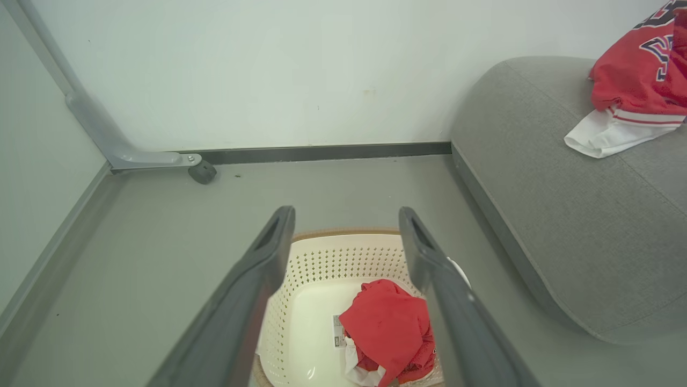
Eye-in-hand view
d(the basket at (322, 257), the point at (378, 30)) (millimetres): 495
more remote of the point at (378, 346) and the basket at (322, 257): basket at (322, 257)
the point at (385, 152) range from camera (millimetres): 820
the point at (378, 30) camera distance (millimetres): 557
range to the point at (197, 221) (millimetres): 625
